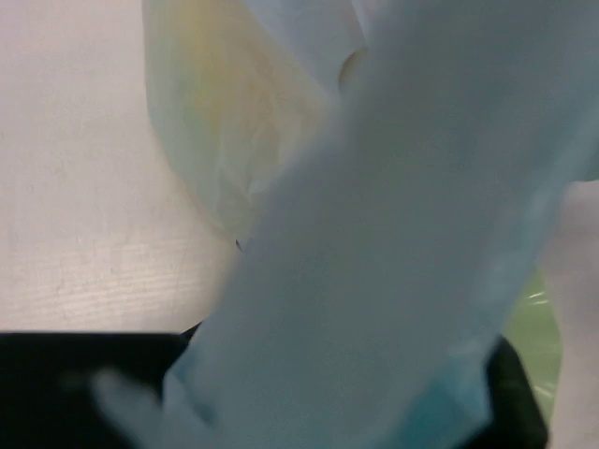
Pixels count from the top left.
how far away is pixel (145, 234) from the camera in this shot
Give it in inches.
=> Its depth is about 10.8 in.
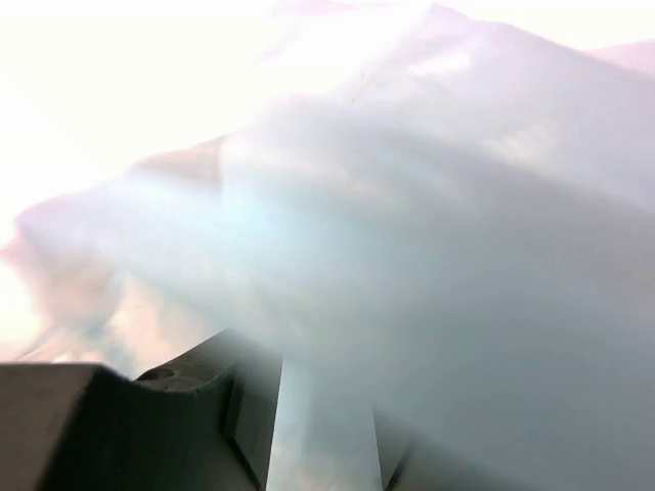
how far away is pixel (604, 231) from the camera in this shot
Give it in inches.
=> Its depth is about 7.1 in.
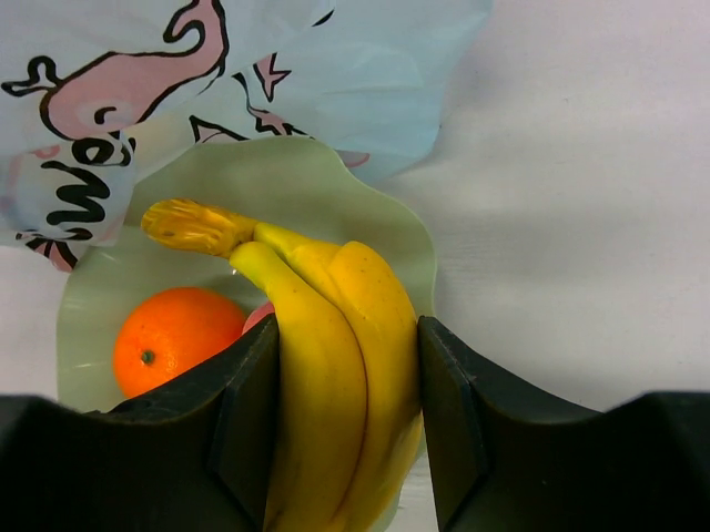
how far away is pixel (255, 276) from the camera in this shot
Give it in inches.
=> Its depth is about 5.2 in.
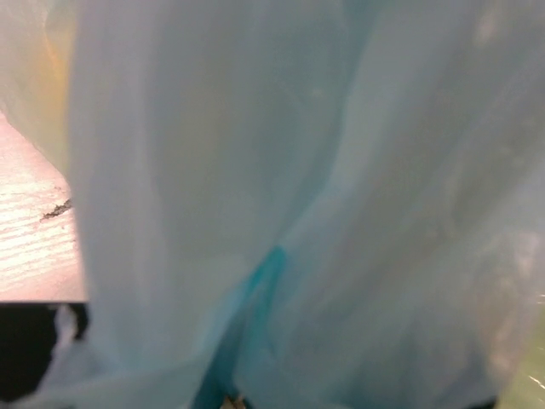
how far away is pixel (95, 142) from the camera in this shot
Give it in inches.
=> Its depth is about 8.0 in.
